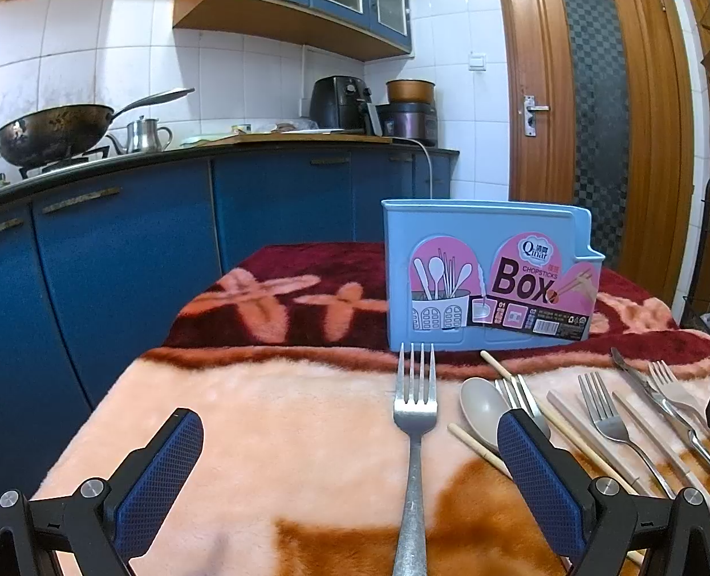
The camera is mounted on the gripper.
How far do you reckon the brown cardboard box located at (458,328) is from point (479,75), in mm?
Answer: No brown cardboard box in view, so I can't say.
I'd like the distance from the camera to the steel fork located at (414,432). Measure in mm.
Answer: Maybe 177 mm.
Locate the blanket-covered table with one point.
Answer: (259,421)
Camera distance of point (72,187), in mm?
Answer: Maybe 434 mm.
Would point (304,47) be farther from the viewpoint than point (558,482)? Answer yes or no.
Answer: yes
